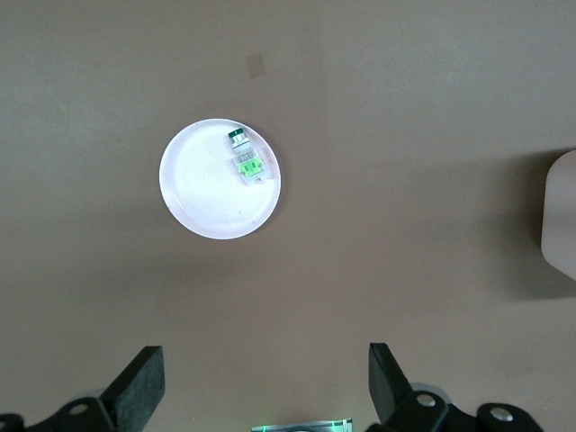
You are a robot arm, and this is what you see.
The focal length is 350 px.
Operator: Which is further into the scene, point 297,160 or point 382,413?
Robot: point 297,160
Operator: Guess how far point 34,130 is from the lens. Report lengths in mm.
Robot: about 528 mm
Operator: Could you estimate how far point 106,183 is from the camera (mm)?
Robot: about 549 mm
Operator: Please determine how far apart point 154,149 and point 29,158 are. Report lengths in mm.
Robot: about 197 mm
